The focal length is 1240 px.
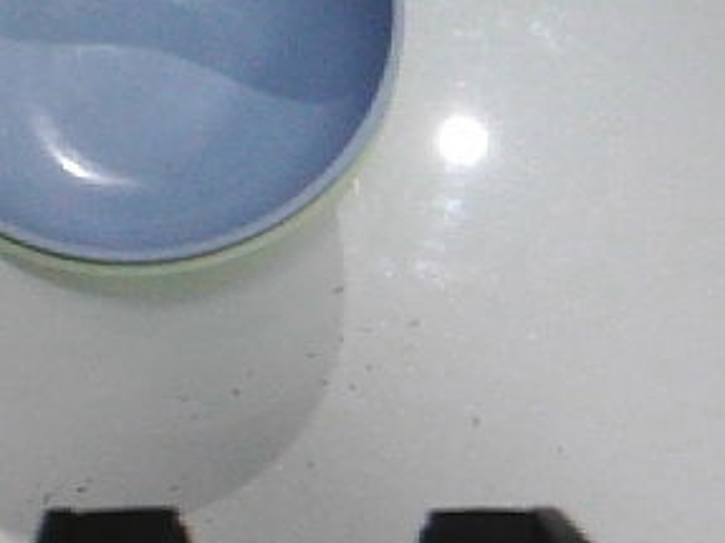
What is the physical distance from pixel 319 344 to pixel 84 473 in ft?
0.241

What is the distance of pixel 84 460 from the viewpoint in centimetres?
32.9

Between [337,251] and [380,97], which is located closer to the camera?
[380,97]

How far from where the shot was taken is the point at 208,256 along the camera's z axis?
0.963 feet

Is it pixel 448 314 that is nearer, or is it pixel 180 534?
pixel 180 534

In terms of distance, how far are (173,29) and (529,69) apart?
0.113 metres

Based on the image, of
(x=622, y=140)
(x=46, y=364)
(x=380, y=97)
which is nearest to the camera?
(x=380, y=97)

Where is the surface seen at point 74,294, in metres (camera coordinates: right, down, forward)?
(-0.082, 0.006, 0.350)

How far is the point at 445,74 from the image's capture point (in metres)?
0.392

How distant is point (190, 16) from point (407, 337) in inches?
4.50

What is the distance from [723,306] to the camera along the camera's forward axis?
0.363 meters

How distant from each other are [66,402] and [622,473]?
0.151 m

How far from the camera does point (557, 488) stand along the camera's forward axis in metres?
0.336

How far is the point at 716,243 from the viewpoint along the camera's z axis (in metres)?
0.372

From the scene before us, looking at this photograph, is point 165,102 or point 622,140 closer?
point 165,102

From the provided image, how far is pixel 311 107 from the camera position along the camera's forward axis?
1.144 feet

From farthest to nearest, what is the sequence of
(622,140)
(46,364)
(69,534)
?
(622,140) > (46,364) > (69,534)

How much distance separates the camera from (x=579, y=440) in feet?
1.124

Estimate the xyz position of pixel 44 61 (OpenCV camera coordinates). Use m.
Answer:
(-0.092, -0.061, 0.354)

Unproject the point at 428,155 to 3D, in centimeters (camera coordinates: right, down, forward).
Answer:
(2.0, -3.5, 37.9)

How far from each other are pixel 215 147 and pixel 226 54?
2.9 centimetres

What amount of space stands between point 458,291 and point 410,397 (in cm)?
3.6

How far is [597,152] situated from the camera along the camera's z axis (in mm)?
383
